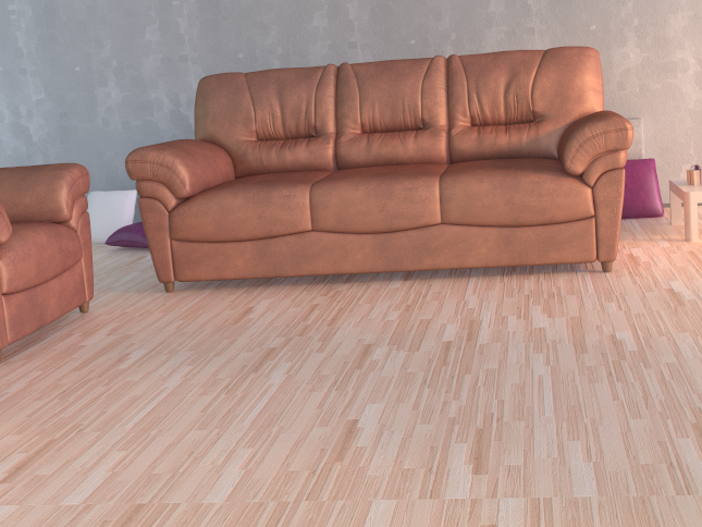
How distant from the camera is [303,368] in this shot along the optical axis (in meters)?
3.05

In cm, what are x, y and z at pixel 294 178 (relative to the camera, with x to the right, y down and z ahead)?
(-26, -39, 440)

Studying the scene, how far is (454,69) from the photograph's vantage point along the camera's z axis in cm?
469

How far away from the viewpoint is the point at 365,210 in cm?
409

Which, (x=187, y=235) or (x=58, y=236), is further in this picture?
(x=187, y=235)

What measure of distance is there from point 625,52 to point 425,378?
331cm

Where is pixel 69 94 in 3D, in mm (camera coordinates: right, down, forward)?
(-1759, -1060, 6085)

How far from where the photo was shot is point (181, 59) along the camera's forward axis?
5.91 meters

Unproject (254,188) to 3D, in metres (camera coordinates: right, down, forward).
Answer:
(-0.42, -0.33, 4.21)

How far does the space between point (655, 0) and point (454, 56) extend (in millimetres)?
1441

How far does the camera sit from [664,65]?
213 inches

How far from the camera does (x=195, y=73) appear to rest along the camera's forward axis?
5914mm

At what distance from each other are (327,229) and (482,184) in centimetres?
69

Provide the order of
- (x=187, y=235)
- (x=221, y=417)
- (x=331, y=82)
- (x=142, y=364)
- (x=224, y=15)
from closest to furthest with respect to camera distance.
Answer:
(x=221, y=417), (x=142, y=364), (x=187, y=235), (x=331, y=82), (x=224, y=15)

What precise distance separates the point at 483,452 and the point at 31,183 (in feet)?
7.95

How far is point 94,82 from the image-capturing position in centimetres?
604

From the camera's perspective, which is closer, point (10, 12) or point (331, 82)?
point (331, 82)

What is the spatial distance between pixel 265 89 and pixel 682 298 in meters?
2.37

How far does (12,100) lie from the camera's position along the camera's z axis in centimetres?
616

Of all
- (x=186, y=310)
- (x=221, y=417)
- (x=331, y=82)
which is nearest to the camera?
(x=221, y=417)

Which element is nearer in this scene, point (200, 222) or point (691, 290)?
point (691, 290)

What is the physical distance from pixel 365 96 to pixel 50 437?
2.59 metres

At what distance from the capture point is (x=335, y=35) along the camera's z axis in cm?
571
